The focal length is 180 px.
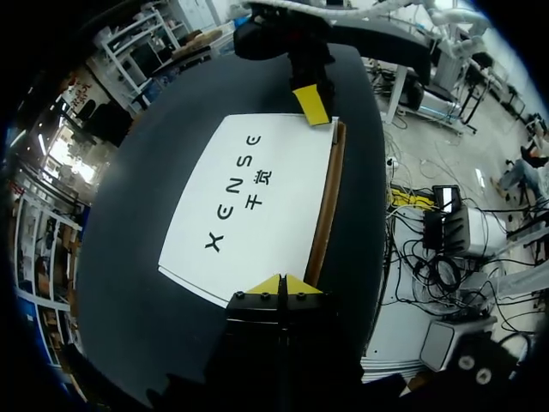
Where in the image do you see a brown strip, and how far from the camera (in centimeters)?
(326, 197), 14.6 centimeters

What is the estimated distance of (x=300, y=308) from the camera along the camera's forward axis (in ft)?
0.237

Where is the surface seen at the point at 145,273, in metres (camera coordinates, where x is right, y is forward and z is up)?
(-0.199, 0.195, -0.089)

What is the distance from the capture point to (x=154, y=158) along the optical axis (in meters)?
0.283

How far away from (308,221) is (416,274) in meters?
0.860

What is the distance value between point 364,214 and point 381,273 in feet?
0.202

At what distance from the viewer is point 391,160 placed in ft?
3.070

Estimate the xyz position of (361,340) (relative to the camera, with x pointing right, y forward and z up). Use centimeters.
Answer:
(7.4, 12.6, -12.0)

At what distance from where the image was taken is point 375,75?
1242mm

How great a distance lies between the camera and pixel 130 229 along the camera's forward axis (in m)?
0.232

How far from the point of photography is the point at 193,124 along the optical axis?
0.953 ft

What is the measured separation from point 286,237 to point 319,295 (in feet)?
0.185

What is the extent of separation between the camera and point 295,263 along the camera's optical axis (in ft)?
0.402

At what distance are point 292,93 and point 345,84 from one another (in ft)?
0.330

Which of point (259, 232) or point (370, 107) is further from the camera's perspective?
point (370, 107)

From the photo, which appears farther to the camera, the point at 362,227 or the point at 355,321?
the point at 362,227

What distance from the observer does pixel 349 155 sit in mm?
196

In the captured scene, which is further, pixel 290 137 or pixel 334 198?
pixel 290 137
